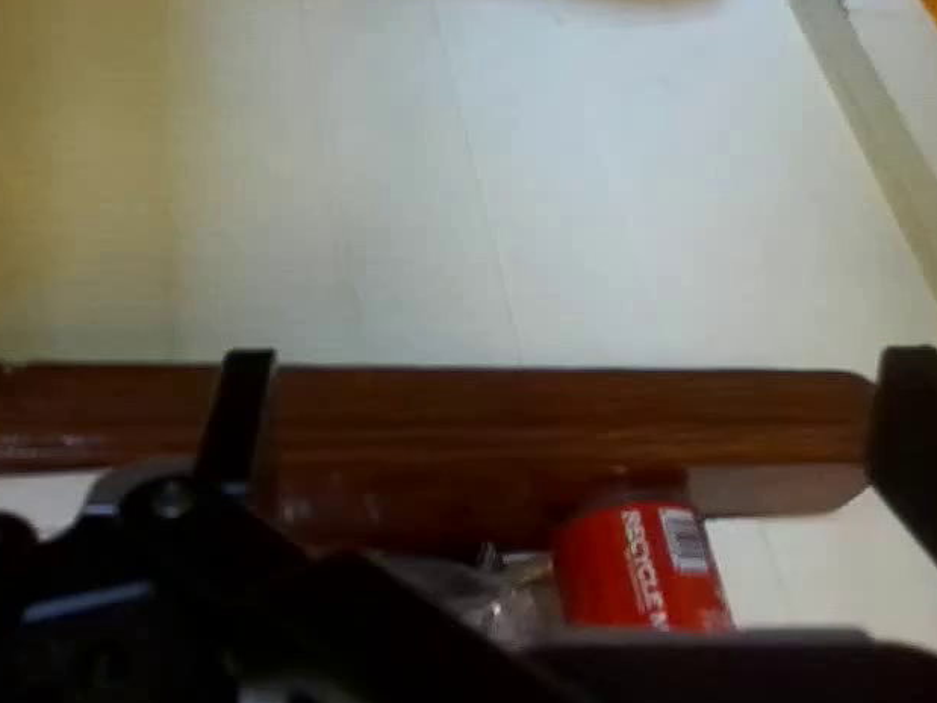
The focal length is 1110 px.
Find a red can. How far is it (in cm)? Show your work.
Location: (639, 565)
Edges: (553, 565), (713, 565)
Apparent span = 713 - 553 = 160 px
True span ~ 6.3 cm
Depth = focal length * true span / apparent span = 1110 * 6.3 / 160 = 43.7 cm
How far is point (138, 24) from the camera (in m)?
0.593
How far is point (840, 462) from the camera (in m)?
0.452
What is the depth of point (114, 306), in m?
0.477
